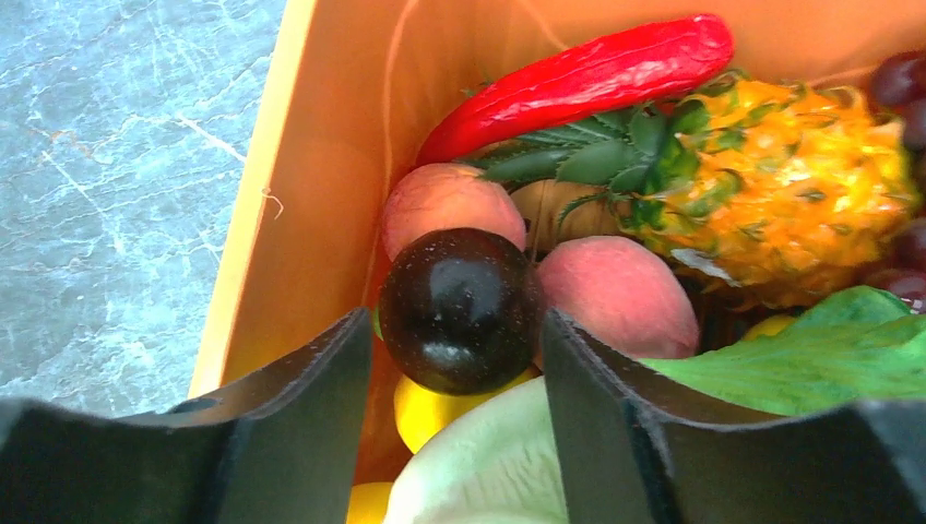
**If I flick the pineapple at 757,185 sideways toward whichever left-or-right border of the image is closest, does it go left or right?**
right

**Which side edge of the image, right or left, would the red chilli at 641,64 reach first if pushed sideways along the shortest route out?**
right

